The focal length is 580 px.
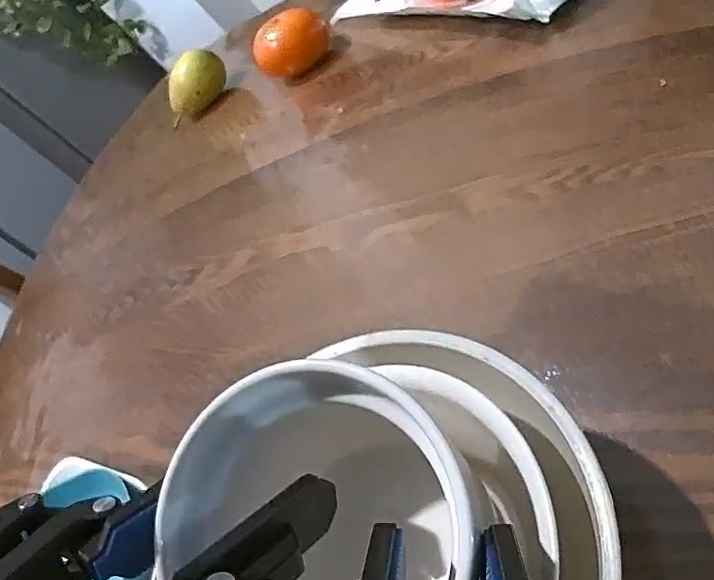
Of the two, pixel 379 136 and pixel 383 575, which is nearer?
pixel 383 575

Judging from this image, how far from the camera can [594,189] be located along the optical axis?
233 mm

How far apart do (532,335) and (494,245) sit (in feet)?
0.166

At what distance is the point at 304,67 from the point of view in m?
0.442

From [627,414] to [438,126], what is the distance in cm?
20.1

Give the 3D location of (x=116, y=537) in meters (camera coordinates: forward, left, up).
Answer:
(0.129, 0.064, -0.060)

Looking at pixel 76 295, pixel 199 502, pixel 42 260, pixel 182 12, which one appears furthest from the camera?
pixel 182 12

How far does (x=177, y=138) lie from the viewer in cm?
55.3

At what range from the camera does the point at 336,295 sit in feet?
0.935

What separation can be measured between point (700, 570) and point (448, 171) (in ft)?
0.716

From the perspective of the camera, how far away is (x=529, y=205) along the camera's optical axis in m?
0.248

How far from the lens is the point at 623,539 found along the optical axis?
0.152 meters

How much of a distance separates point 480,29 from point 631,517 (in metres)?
0.318

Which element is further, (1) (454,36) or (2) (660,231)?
(1) (454,36)

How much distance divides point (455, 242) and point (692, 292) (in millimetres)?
110

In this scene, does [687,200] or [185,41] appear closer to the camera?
[687,200]

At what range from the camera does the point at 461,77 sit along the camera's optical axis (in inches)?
13.11

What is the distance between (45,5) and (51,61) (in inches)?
5.95

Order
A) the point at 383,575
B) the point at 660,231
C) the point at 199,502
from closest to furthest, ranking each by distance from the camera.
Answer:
the point at 383,575 → the point at 199,502 → the point at 660,231

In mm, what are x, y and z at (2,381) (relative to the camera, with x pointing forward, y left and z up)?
(539, 388, -80)

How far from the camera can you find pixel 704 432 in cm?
15.5

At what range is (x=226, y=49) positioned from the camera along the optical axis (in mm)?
633

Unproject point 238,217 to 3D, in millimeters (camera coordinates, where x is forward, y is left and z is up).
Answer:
(385, 80, 50)
